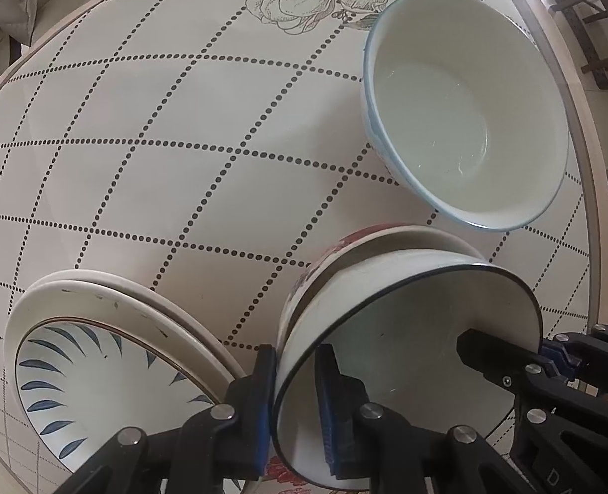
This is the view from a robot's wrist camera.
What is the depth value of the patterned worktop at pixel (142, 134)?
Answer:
The depth is 15.4 cm.
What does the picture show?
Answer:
Black gripper jaws reach over pale bowls and blue-patterned dishes on a table covered with a dotted diamond pattern.
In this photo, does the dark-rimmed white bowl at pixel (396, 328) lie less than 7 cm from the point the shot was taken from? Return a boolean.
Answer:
false
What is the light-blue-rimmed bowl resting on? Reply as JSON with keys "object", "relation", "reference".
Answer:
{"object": "light-blue-rimmed bowl", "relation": "on", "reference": "patterned table"}
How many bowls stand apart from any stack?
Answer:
Just one
